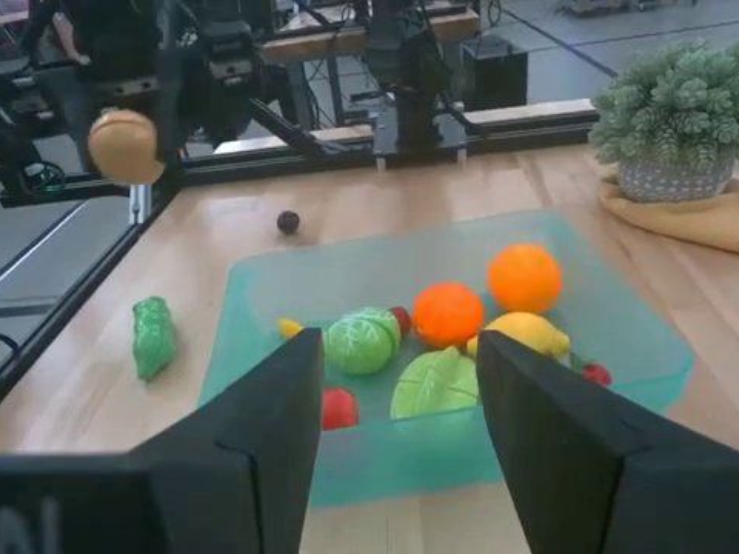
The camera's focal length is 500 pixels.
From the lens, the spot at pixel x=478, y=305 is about 363 mm away.
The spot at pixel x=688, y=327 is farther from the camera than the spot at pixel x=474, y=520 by 101 mm.
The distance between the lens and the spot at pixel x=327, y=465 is 261 mm.
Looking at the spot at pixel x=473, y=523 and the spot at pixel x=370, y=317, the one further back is the spot at pixel x=370, y=317.
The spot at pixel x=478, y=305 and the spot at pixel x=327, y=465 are 163 mm apart.
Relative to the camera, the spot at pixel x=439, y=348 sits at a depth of 367 mm.
